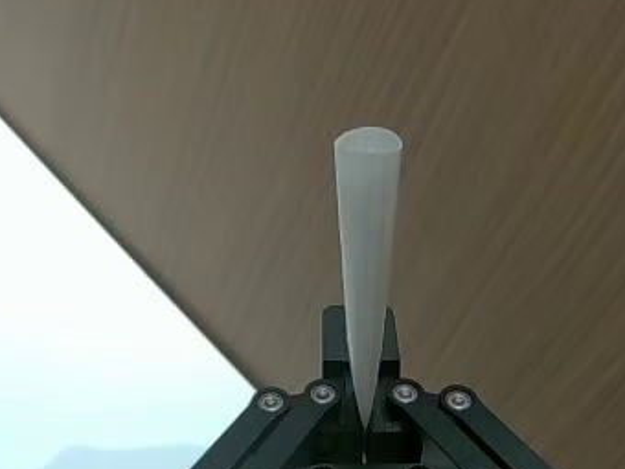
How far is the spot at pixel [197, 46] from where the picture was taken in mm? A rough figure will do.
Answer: 403
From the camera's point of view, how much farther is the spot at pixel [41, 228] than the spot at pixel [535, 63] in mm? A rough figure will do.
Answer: 207
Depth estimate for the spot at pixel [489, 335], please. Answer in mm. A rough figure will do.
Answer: 341
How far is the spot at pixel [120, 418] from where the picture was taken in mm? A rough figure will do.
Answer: 411
